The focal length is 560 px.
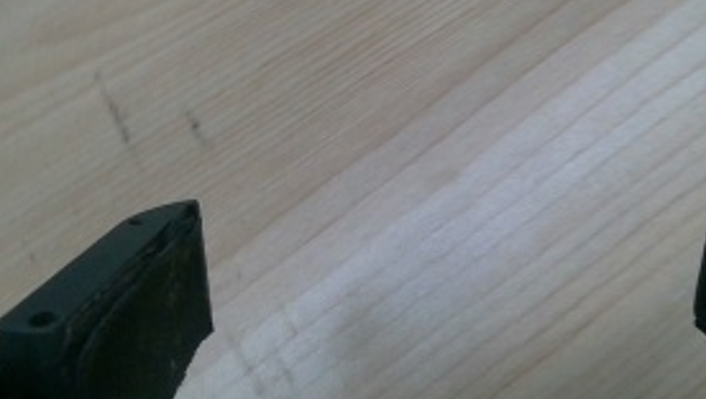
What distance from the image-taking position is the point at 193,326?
93 millimetres

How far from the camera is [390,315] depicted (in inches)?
5.88

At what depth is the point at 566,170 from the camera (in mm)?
150

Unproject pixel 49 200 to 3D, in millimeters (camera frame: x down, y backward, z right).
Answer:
(0, -180, -94)

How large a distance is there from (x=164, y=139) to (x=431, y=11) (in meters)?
0.09

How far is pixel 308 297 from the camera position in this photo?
15.5 cm

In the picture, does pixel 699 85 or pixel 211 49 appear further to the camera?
pixel 211 49

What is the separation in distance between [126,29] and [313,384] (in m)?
0.13

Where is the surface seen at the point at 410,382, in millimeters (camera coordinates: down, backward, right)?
(47, -144, 15)

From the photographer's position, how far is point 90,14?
19.7 cm

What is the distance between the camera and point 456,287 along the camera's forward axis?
0.15 m

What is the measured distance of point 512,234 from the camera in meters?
0.15

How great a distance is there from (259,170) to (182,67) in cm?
4.6

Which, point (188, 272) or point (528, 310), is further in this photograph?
point (528, 310)

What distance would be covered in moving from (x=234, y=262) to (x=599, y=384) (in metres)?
0.10

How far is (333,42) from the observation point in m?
0.17

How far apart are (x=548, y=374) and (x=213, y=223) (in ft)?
0.33

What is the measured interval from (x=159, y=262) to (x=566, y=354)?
104 mm

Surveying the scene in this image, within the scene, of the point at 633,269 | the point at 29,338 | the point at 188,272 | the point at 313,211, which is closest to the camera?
the point at 29,338

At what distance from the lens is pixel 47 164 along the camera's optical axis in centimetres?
18.4

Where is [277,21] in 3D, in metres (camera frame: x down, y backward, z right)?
(-0.057, -0.180, -0.024)

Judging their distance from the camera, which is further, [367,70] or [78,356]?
[367,70]

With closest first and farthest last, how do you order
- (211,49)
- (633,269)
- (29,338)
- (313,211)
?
(29,338) → (633,269) → (313,211) → (211,49)
